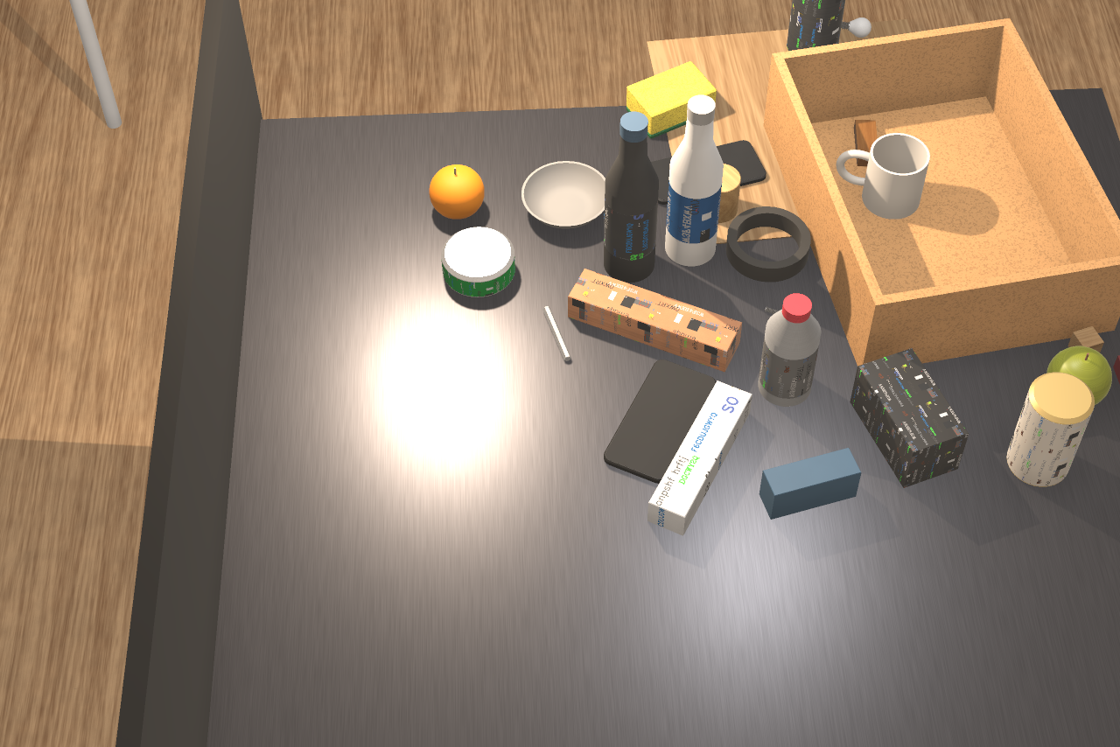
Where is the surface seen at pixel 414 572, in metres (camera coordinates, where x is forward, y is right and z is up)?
(1.773, -0.150, -0.205)

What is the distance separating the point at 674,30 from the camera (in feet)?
11.174

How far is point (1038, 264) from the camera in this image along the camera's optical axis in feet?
6.604

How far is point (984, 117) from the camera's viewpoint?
2161 mm

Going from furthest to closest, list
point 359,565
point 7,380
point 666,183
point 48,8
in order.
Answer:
point 48,8 > point 7,380 > point 666,183 > point 359,565

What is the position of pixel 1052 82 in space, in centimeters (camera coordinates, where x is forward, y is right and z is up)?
(330.6, 94.4, 55.8)

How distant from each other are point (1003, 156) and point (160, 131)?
1728mm

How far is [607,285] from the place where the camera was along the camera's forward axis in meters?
1.955

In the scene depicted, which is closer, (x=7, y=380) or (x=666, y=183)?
(x=666, y=183)

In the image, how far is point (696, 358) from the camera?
75.97 inches

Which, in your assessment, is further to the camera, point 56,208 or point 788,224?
point 56,208

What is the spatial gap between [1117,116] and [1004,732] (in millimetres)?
1898

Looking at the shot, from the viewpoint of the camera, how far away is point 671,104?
2126 millimetres

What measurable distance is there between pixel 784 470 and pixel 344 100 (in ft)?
5.742

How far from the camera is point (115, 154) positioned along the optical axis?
10.534ft

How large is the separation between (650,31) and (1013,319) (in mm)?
1659

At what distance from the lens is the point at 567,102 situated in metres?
3.284
